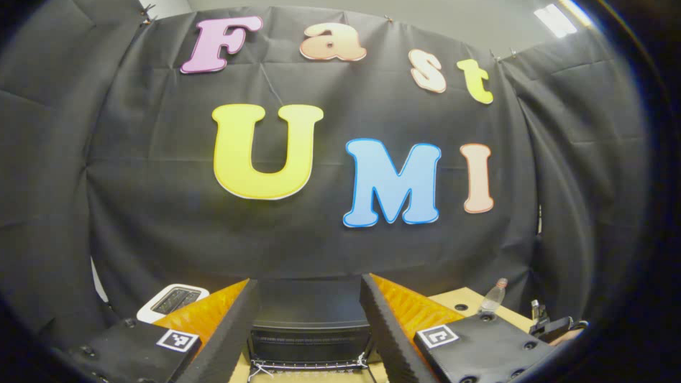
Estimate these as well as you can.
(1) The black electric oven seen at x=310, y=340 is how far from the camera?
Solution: about 18.1in
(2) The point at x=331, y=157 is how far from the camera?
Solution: about 28.1in
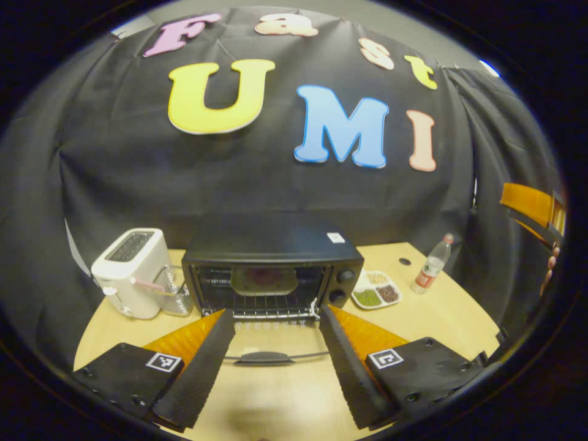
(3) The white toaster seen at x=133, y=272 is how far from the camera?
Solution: about 11.1in
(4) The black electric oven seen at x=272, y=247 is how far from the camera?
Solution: about 14.8in
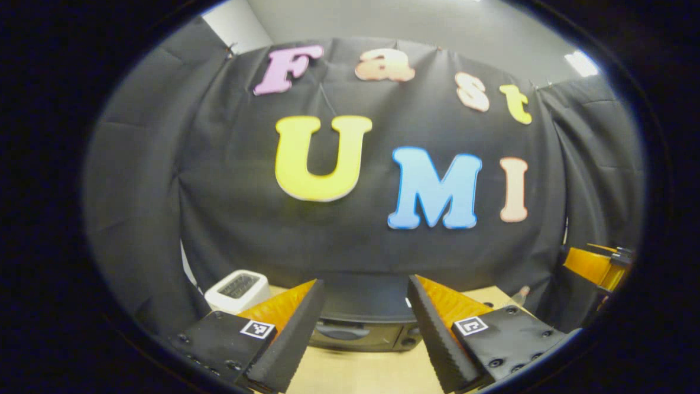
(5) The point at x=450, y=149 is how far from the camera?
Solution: about 24.9in
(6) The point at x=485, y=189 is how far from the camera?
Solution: about 24.7in
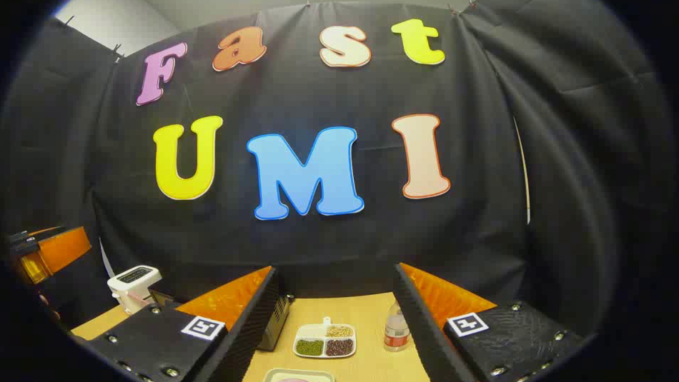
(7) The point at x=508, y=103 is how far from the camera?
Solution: about 24.2in
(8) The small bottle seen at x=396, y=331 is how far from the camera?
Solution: about 15.3in
